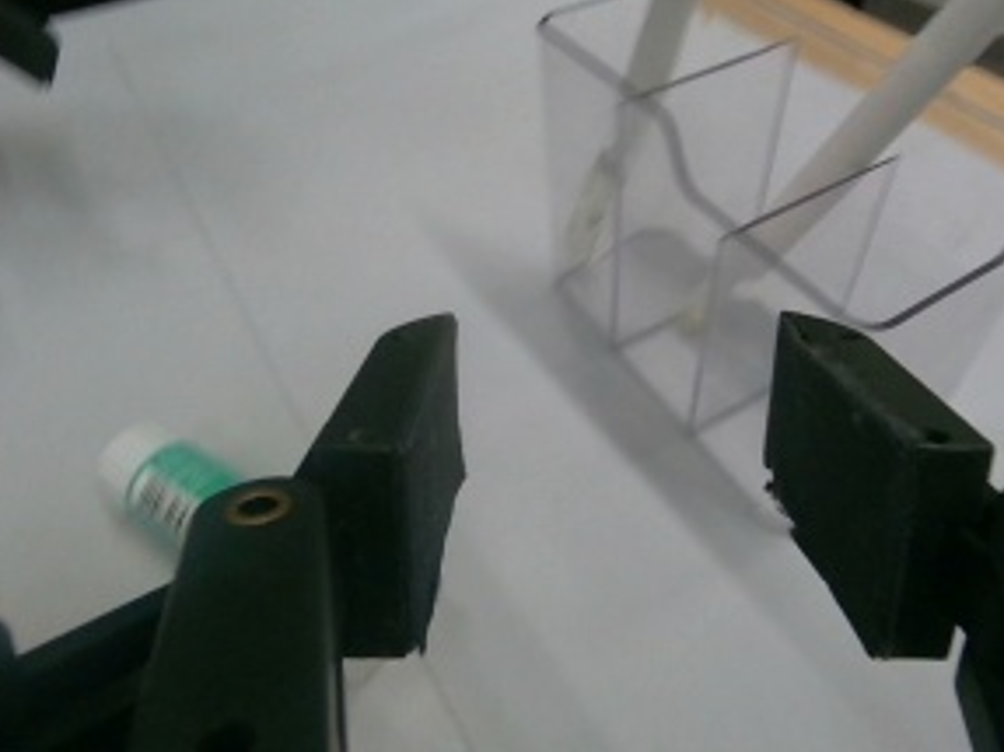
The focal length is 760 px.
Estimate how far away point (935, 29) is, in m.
0.164
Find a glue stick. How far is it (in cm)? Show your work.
Location: (166, 487)
Endpoints: (137, 517), (189, 443)
Size in the image = sqrt((189 - 137)^2 + (517 - 443)^2) = 90 px
Real size: about 2.3 cm
Depth = focal length * real size / size in the image = 760 * 2.3 / 90 = 19.4 cm
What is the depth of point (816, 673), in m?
0.187
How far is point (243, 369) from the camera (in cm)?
26.4
